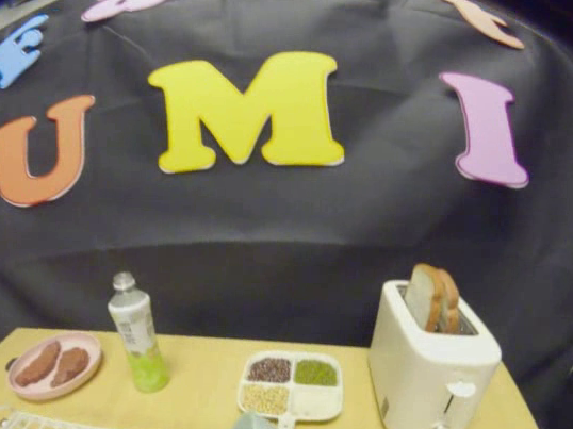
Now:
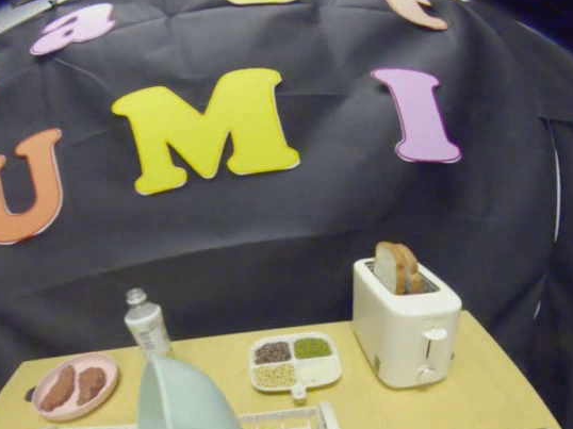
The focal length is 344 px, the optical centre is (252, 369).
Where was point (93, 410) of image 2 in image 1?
[64, 395]
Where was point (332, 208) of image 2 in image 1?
[374, 217]
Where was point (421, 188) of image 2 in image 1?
[475, 211]
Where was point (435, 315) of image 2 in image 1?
[466, 366]
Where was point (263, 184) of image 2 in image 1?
[299, 179]
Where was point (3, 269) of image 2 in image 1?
[14, 231]
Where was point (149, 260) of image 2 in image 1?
[161, 243]
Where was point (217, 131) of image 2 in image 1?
[257, 113]
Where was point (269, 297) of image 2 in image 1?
[284, 306]
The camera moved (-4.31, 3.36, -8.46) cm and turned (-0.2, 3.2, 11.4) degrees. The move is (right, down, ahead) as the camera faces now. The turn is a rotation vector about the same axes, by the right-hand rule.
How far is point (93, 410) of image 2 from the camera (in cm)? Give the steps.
Same point in image 1: (64, 395)
Lens distortion: too large to triangulate
Depth by eye ≈ 60.2 cm
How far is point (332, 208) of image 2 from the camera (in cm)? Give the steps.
Same point in image 1: (374, 217)
Lens distortion: too large to triangulate
Depth by eye ≈ 62.7 cm
